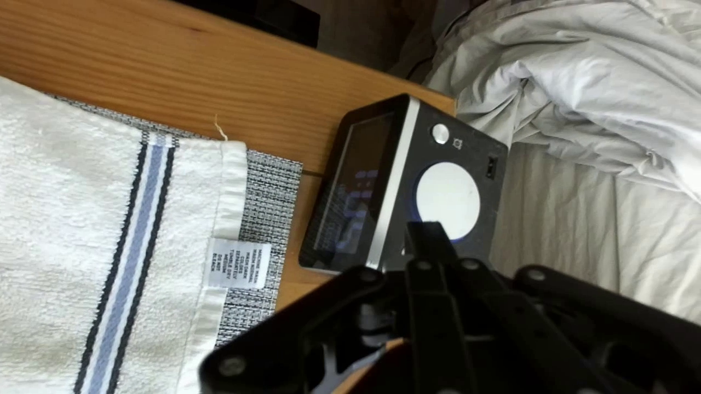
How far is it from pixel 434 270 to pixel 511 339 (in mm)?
39

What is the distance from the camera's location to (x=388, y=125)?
21.0 centimetres

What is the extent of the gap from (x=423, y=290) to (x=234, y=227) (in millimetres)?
140

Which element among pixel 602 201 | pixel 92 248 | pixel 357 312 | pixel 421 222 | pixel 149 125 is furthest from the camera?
pixel 602 201

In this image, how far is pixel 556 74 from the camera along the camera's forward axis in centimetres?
41.8

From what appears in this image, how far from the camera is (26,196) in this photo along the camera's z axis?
0.591 ft

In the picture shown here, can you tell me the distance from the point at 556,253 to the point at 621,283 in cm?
7.9

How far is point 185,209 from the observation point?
211 millimetres

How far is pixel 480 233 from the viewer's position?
210mm

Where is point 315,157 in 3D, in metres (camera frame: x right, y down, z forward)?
(-0.024, -0.026, 0.249)

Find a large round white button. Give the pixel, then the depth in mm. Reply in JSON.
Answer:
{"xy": [448, 193], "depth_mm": 202}

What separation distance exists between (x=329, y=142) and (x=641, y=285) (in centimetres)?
36.5

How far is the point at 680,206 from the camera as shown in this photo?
0.413m

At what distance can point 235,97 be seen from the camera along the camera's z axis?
0.764 feet

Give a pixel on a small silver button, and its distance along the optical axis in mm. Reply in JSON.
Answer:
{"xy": [440, 133], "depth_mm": 207}

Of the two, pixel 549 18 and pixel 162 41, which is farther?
pixel 549 18

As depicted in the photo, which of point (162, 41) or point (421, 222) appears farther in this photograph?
point (162, 41)

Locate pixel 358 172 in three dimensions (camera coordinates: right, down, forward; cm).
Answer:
(0.3, -1.5, 21.6)

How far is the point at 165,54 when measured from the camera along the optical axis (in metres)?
0.220
